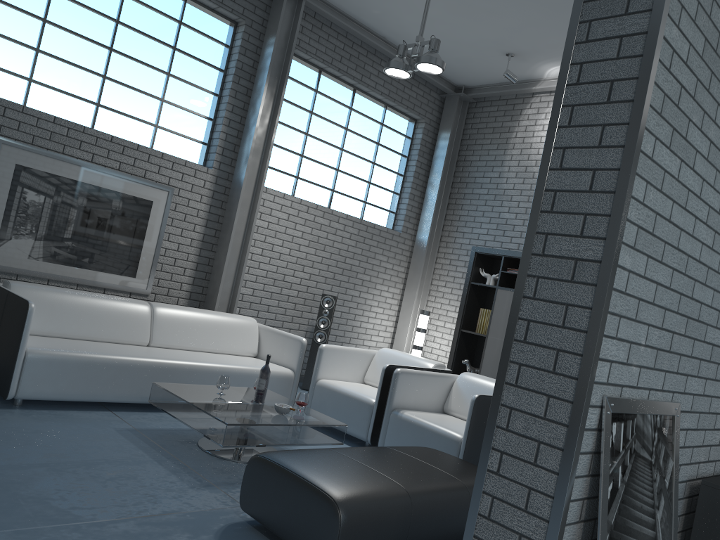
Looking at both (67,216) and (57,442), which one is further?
(67,216)

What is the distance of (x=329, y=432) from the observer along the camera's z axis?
3.84 m

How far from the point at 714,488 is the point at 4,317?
4.06 m

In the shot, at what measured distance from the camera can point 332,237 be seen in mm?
7174

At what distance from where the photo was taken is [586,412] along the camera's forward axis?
1.85m

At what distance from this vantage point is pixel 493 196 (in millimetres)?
7677

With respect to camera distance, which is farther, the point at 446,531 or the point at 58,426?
the point at 58,426

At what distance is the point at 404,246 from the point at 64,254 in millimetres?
4173

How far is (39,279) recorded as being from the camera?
5.07 m

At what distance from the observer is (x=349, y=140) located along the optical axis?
7435 millimetres

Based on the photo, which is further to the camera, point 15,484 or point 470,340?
point 470,340

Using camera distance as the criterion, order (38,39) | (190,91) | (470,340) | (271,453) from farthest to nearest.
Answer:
(470,340) → (190,91) → (38,39) → (271,453)

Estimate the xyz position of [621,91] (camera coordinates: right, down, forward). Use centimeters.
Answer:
(81, -55, 193)

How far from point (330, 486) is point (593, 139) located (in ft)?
5.40

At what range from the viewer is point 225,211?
6175mm

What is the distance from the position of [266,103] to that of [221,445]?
3.78 metres

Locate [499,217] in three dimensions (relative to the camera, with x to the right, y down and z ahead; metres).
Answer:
(1.69, -0.63, 7.56)

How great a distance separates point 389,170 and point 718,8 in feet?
19.1

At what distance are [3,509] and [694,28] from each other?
10.1 ft

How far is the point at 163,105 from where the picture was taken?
5816 millimetres

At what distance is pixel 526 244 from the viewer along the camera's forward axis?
2065mm

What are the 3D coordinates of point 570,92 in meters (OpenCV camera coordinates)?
(0.69, -0.59, 2.06)

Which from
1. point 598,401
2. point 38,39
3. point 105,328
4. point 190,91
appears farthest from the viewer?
point 190,91
